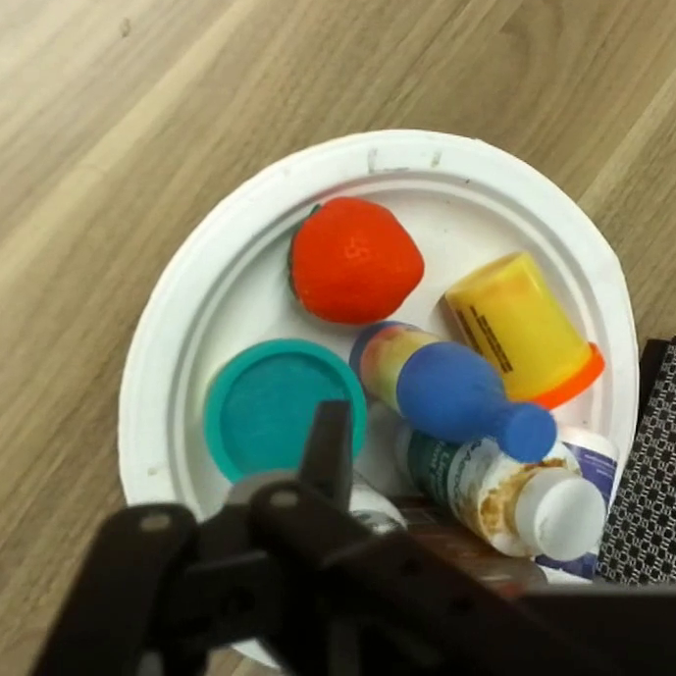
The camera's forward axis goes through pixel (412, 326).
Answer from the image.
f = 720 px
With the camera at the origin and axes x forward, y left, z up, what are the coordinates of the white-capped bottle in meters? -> (0.229, -0.028, -0.053)
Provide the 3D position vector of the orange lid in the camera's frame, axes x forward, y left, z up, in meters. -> (0.272, -0.061, -0.021)
